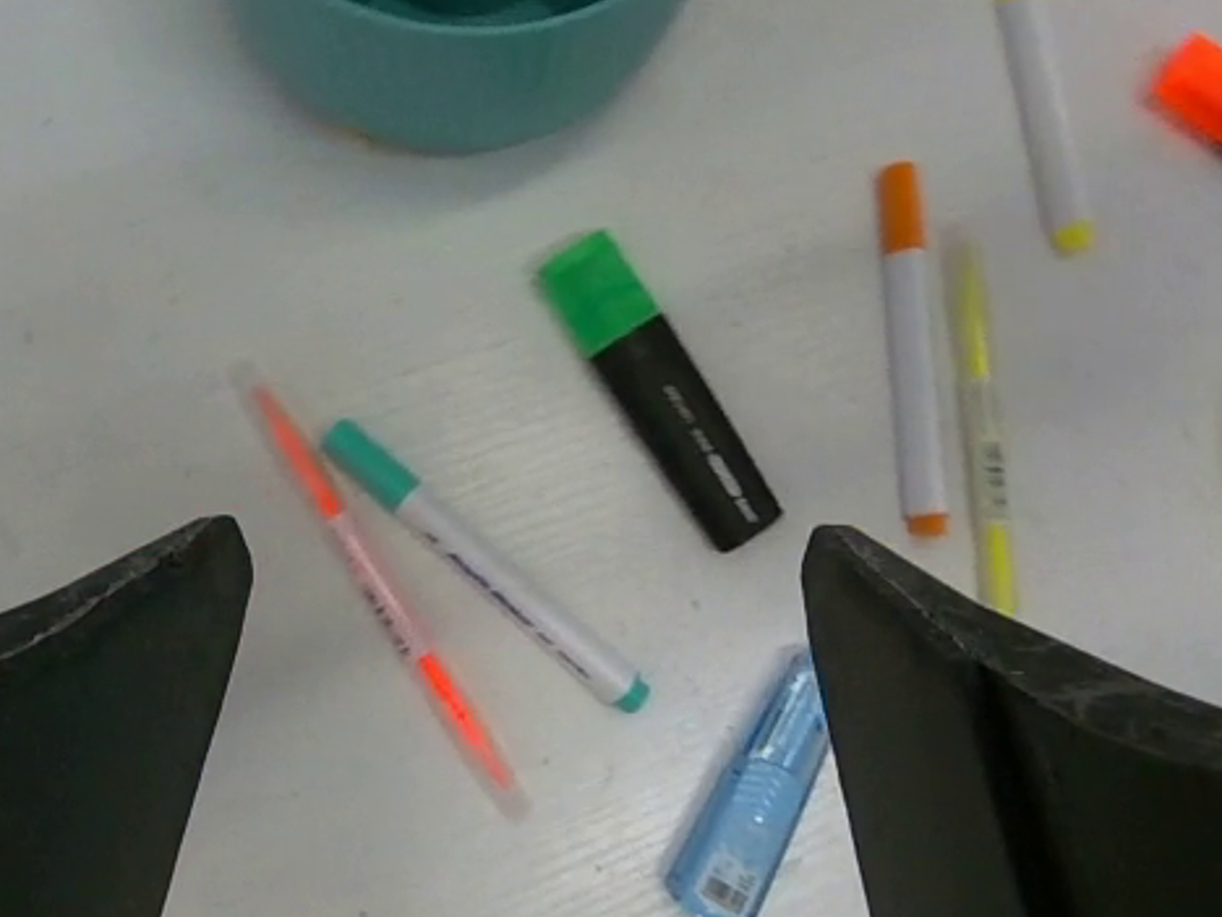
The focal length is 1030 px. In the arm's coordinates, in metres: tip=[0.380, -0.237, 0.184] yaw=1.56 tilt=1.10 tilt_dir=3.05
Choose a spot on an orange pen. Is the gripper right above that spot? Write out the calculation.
Orange pen: pixel (411, 641)
Spot straight below the gripper: (465, 600)
Gap right in the image ≈ -0.015 m
Gap up in the image ≈ -0.012 m
Image right, in the arm's axes = (cos(yaw), sin(yaw)) = (cos(1.56), sin(1.56)) = (0.011, 1.000)
Image up, in the arm's axes = (-sin(yaw), cos(yaw)) = (-1.000, 0.011)
Move = gap right × image right + gap up × image up = -0.015 × (0.011, 1.000) + (-0.012) × (-1.000, 0.011) = (0.012, -0.015) m
New position = tip + move = (0.380, -0.237) + (0.012, -0.015) = (0.392, -0.252) m
Length of the move = √(0.012² + (-0.015)²) = 0.019 m
Lined up (within 0.02 m)? 0.019 < 0.02, so yes
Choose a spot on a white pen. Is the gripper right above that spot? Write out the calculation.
White pen: pixel (377, 471)
Spot straight below the gripper: (465, 600)
Gap right in the image ≈ -0.026 m
Gap up in the image ≈ 0.037 m
Image right, in the arm's axes = (cos(yaw), sin(yaw)) = (cos(1.56), sin(1.56)) = (0.011, 1.000)
Image up, in the arm's axes = (-sin(yaw), cos(yaw)) = (-1.000, 0.011)
Move = gap right × image right + gap up × image up = -0.026 × (0.011, 1.000) + 0.037 × (-1.000, 0.011) = (-0.037, -0.026) m
New position = tip + move = (0.380, -0.237) + (-0.037, -0.026) = (0.343, -0.263) m
Length of the move = √((-0.037)² + (-0.026)²) = 0.045 m
Lined up (within 0.02 m)? 0.045 ≥ 0.02, so no
